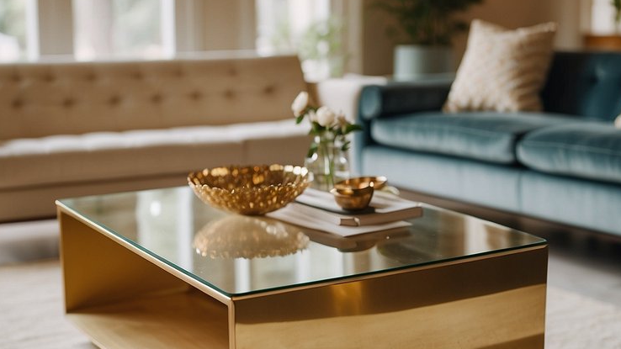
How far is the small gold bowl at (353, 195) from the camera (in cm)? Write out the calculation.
Opposite edges: (331, 192), (374, 192)
Physical size ~ 11.5 cm
Size in pixels = 374 - 331 = 43 px
Focal length ~ 940 px
Distance = focal length * physical size / size in pixels = 940 * 11.5 / 43 = 251.4 cm
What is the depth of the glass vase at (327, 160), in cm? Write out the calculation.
Opposite edges: (325, 137), (325, 191)
Physical size ~ 16.2 cm
Size in pixels = 191 - 137 = 54 px
Distance = focal length * physical size / size in pixels = 940 * 16.2 / 54 = 282.0 cm
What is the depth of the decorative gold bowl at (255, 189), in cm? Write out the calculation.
Opposite edges: (189, 186), (309, 180)
Physical size ~ 32.6 cm
Size in pixels = sqrt((309 - 189)**2 + (186 - 180)**2) = 120 px
Distance = focal length * physical size / size in pixels = 940 * 32.6 / 120 = 255.4 cm
